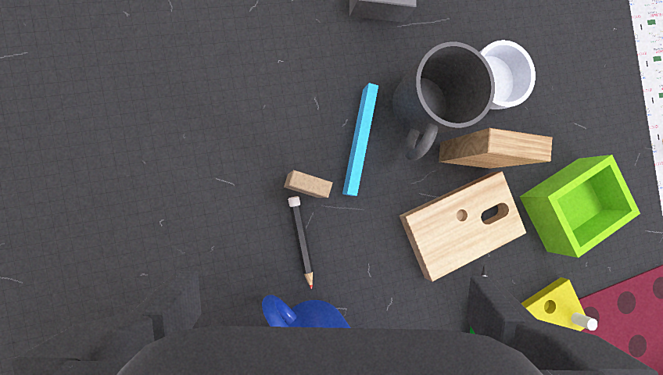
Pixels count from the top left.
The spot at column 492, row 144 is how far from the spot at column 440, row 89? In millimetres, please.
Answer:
104 millimetres.
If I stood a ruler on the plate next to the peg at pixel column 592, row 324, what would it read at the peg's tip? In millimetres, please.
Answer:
19 millimetres.
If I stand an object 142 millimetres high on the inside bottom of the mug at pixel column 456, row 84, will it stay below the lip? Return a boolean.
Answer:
False
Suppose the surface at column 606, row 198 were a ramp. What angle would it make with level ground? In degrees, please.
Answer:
90°.
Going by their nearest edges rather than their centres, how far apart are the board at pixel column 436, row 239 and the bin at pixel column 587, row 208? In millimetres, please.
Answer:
20 millimetres.
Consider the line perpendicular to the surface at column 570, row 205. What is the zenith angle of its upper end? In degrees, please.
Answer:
0°.
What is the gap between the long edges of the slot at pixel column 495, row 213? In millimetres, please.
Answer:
15 millimetres.
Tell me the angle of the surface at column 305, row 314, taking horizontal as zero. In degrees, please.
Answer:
90°.
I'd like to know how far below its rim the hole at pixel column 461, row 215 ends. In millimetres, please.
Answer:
8 millimetres.
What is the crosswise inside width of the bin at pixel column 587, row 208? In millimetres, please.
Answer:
54 millimetres.
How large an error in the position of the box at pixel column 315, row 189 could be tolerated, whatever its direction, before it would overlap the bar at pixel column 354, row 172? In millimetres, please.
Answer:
23 millimetres.
